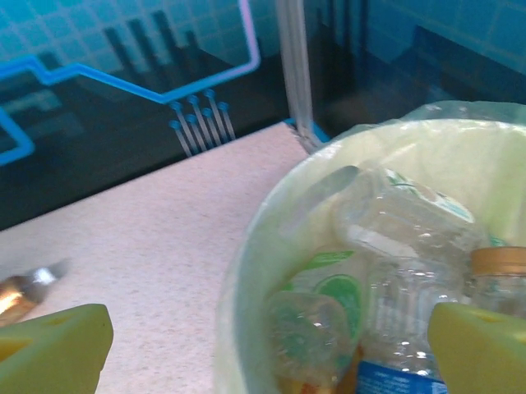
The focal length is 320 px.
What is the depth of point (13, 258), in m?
0.636
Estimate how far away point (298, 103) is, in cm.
73.4
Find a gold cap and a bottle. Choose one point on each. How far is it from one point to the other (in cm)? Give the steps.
Gold cap: pixel (506, 260), depth ≈ 20.6 cm
Bottle: pixel (316, 313), depth ≈ 20.4 cm
Difference in the image plane ≈ 12.8 cm
Depth difference = 20.6 - 20.4 = 0.2 cm
Straight-line distance = √(difference in the image plane² + depth difference²) = √(12.8² + 0.2²) = 12.8 cm
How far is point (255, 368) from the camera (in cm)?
17.1
